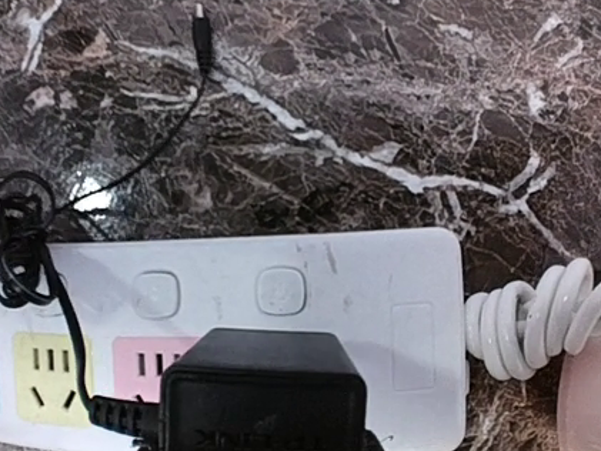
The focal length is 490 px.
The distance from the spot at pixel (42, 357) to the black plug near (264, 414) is 11.6 centimetres.
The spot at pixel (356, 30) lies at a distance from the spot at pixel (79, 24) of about 13.0 centimetres.
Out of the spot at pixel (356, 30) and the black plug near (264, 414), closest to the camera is the black plug near (264, 414).
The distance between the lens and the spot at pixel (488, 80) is 19.7 centimetres.
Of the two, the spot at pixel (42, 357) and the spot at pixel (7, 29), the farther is the spot at pixel (7, 29).
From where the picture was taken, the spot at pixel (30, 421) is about 15.2 centimetres away.
